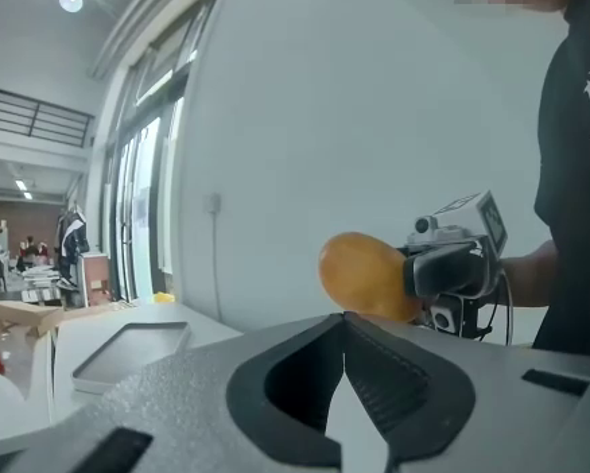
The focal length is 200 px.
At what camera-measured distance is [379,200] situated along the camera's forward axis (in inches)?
22.43

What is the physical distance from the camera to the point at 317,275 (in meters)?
0.688

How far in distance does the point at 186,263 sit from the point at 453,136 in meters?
1.295

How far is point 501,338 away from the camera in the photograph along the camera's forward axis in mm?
373

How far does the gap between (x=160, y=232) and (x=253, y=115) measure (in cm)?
152.3

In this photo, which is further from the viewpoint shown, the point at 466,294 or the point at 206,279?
the point at 206,279

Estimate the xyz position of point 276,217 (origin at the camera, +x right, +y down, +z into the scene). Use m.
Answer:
(-0.069, -0.070, 0.762)

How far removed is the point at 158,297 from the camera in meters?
1.688

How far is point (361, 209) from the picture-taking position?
0.599 m

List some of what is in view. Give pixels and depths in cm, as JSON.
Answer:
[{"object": "roll", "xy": [364, 276], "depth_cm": 12.4}]

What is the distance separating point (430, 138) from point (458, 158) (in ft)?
0.347

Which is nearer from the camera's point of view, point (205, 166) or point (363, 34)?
point (363, 34)

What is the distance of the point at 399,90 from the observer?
0.504 m

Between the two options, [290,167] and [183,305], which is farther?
[183,305]

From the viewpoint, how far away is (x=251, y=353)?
72mm

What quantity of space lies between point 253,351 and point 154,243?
7.033 ft

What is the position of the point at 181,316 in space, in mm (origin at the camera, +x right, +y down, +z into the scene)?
(-517, 361, 872)

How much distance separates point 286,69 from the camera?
0.720 m
